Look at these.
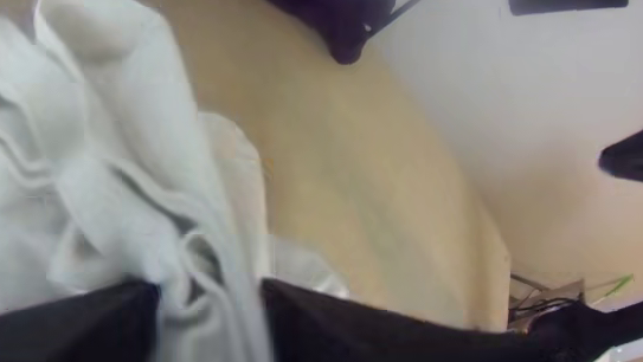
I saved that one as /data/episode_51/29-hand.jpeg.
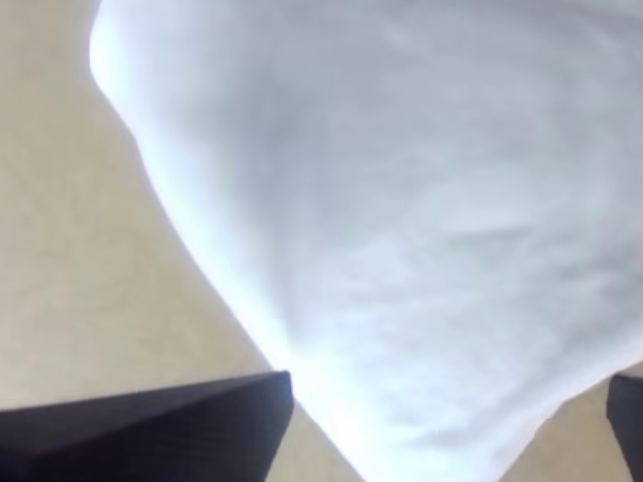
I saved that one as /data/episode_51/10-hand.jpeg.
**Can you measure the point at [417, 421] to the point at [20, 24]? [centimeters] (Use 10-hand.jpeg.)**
21

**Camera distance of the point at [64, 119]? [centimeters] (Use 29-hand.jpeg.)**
11

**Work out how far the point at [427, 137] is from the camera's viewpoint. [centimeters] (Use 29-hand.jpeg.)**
50

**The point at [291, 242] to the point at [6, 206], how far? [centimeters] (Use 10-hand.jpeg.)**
12

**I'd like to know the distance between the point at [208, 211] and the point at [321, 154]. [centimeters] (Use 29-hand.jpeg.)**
20

